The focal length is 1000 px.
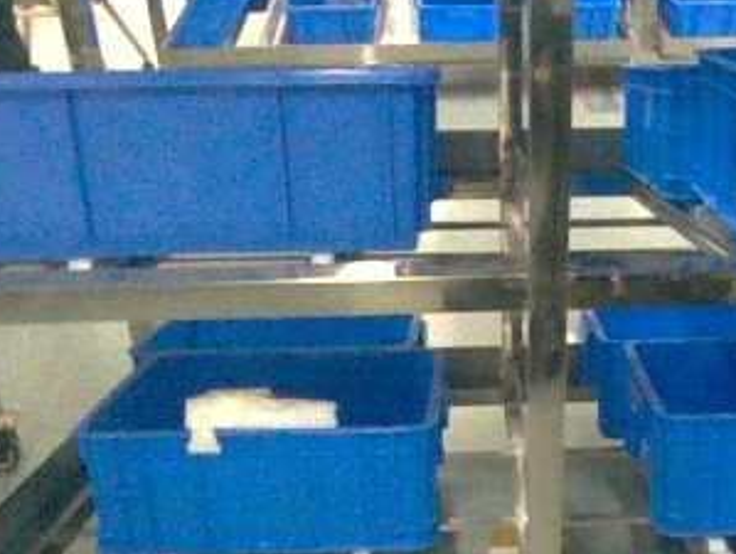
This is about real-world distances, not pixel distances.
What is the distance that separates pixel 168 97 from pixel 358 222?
204 millimetres

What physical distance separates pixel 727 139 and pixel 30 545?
99.5 cm

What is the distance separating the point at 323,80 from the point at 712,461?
25.08 inches

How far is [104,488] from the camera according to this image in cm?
122.0

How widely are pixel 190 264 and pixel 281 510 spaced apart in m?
0.354

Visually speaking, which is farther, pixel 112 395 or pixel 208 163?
pixel 112 395

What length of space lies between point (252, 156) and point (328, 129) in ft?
0.254

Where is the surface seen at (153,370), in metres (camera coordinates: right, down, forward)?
(-0.296, 0.135, 1.459)

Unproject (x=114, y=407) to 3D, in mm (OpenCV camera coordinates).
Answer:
(-318, 170, 1326)

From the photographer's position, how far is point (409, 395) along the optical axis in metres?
1.448

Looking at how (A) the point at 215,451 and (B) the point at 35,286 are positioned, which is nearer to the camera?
(B) the point at 35,286

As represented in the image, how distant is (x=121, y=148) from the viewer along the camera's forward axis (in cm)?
99.8

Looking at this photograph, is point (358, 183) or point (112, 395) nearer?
point (358, 183)

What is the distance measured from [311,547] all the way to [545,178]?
0.581 m

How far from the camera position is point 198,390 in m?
1.501

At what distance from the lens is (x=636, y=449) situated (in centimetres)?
138.0

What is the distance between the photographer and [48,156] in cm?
100.8

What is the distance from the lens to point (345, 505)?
1.196m

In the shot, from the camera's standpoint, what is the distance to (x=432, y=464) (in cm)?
118.1

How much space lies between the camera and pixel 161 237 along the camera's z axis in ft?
3.340

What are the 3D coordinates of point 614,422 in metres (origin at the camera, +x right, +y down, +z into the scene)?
(0.383, 0.227, 1.514)
